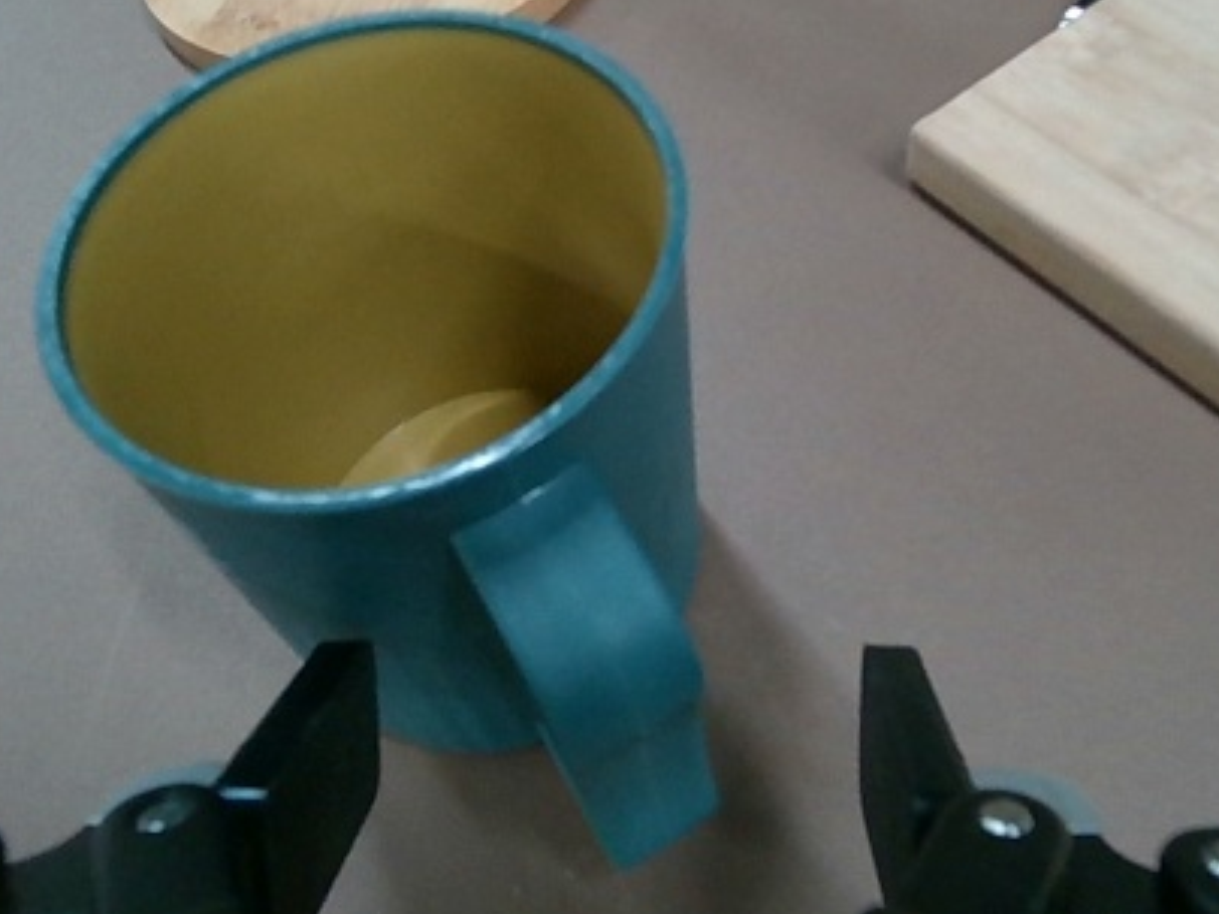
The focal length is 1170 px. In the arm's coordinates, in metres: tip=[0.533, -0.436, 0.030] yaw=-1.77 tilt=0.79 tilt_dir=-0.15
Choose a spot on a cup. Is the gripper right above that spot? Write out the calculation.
Cup: at (360, 306)
Spot straight below the gripper: (615, 738)
Gap right in the image ≈ -0.048 m
Gap up in the image ≈ 0.079 m
Image right, in the arm's axes = (cos(yaw), sin(yaw)) = (cos(-1.77), sin(-1.77)) = (-0.198, -0.980)
Image up, in the arm's axes = (-sin(yaw), cos(yaw)) = (0.980, -0.198)
Move = gap right × image right + gap up × image up = -0.048 × (-0.198, -0.980) + 0.079 × (0.980, -0.198) = (0.087, 0.031) m
Target = tip + move = (0.533, -0.436) + (0.087, 0.031) = (0.620, -0.405) m
Distance to move = √(0.087² + 0.031²) = 0.092 m
Lined up (within 0.02 m)? 0.092 ≥ 0.02, so no
